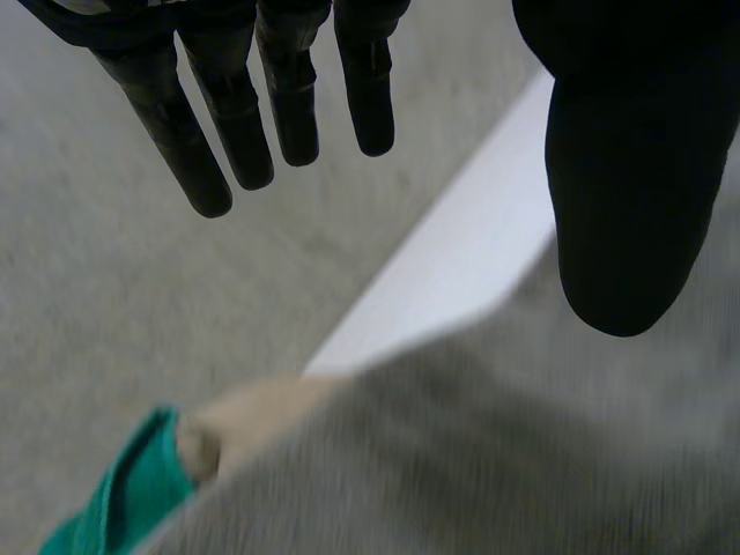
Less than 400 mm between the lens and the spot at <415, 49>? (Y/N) N
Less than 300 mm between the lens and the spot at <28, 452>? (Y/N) N
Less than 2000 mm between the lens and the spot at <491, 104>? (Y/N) Y
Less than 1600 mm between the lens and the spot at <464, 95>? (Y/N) Y
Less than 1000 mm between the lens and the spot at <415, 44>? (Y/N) Y
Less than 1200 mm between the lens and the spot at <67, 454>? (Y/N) Y
